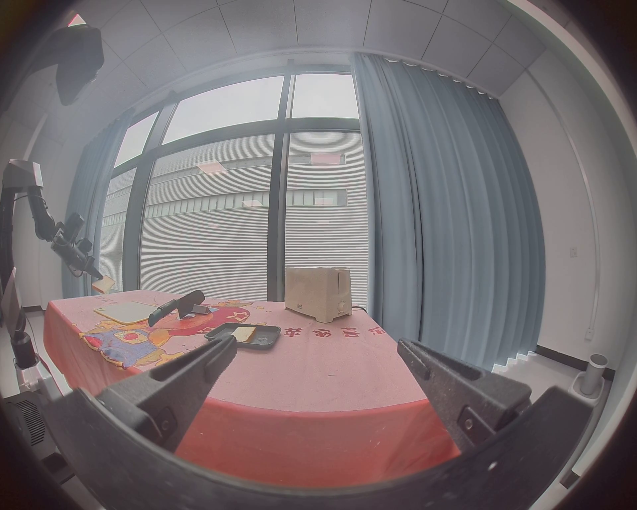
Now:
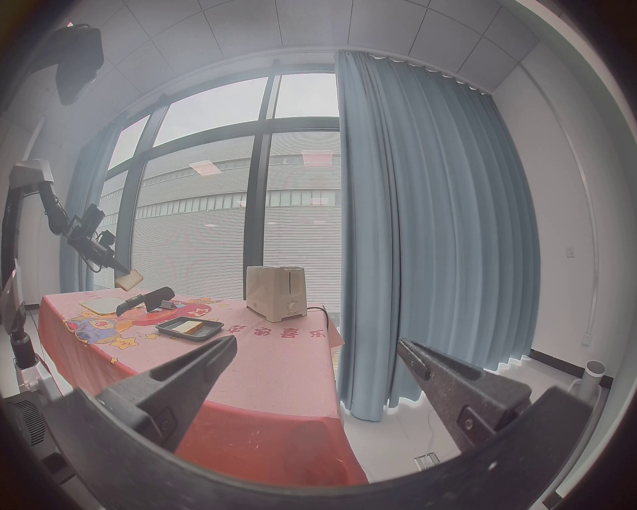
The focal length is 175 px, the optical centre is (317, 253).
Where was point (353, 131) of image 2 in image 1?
[376, 133]
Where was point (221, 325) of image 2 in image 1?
[278, 329]
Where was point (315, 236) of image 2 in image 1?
[339, 236]
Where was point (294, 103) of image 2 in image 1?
[308, 103]
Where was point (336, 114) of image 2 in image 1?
[355, 115]
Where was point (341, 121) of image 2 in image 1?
[362, 122]
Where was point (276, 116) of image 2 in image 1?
[292, 115]
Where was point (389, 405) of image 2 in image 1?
hidden
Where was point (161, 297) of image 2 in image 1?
[193, 301]
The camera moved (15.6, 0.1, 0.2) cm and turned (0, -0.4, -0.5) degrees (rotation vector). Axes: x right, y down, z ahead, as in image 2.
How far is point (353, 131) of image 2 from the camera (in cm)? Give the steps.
Match in image 1: (376, 133)
Lens distortion: too large to triangulate
Estimated depth ≈ 92.5 cm
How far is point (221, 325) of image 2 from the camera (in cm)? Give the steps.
Match in image 1: (278, 329)
Lens distortion: too large to triangulate
Estimated depth ≈ 40.5 cm
